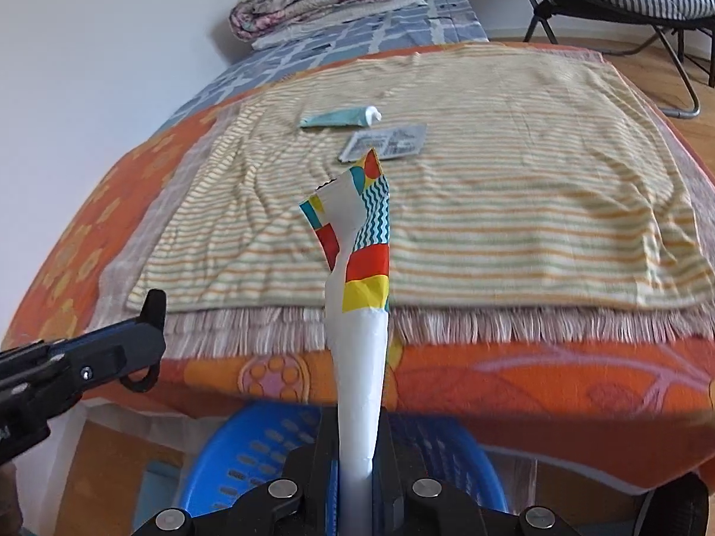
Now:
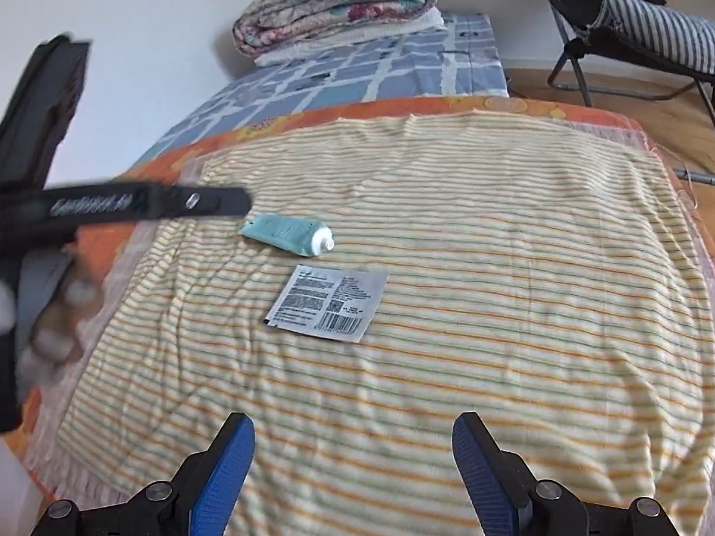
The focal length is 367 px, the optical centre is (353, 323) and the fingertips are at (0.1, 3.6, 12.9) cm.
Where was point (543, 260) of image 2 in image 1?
[533, 113]
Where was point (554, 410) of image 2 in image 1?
[562, 174]
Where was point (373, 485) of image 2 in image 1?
[452, 220]
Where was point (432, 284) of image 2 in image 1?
[459, 128]
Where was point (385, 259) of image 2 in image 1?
[421, 121]
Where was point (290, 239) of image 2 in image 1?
[346, 118]
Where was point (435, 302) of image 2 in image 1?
[464, 135]
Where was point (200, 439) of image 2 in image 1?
[297, 233]
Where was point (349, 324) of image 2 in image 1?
[407, 150]
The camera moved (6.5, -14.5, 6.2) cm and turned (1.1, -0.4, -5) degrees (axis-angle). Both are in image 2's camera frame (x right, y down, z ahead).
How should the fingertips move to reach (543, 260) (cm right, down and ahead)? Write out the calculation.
Match in image 1: (533, 113)
Lens distortion: too large to triangulate
Estimated depth ≈ 23.2 cm
Right of the camera ≈ 13.5 cm
Down from the camera ≈ -4.5 cm
Offset = (right, down, depth) - fingertips = (13.5, -4.5, 23.2) - (0.1, 3.6, 12.9) = (13.4, -8.1, 10.3) cm
Would closing now pinch that exact spot? no
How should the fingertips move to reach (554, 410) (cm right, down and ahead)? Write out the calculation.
Match in image 1: (562, 174)
Lens distortion: too large to triangulate
Estimated depth ≈ 17.4 cm
Right of the camera ≈ 10.9 cm
Down from the camera ≈ 4.7 cm
Offset = (right, down, depth) - fingertips = (10.9, 4.7, 17.4) - (0.1, 3.6, 12.9) = (10.8, 1.1, 4.5) cm
Would closing now pinch that exact spot? no
